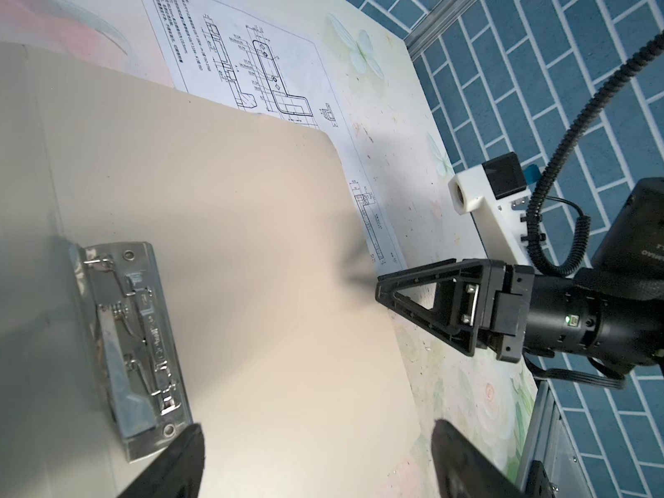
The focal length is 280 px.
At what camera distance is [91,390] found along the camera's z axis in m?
0.12

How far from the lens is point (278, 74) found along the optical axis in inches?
11.24

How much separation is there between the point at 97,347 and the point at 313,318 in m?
0.14

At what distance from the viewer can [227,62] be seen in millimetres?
243

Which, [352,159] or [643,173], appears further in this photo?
[643,173]

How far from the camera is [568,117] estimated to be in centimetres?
52.3

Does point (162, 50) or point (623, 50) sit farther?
point (623, 50)

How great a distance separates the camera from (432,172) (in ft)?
1.66

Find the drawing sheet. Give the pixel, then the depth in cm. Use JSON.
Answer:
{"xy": [257, 69], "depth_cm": 26.5}

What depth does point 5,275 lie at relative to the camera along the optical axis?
0.11 metres

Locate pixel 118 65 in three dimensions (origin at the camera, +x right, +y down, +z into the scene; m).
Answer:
(-0.135, -0.107, 0.175)

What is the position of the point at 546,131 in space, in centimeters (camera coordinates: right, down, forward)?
(39.0, -19.8, 54.7)

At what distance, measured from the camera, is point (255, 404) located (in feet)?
0.54

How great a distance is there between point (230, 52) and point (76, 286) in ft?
0.71

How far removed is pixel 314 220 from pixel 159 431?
180 millimetres

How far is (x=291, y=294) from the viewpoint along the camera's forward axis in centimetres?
21.1

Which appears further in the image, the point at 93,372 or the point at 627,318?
the point at 627,318

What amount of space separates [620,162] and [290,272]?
0.58 meters
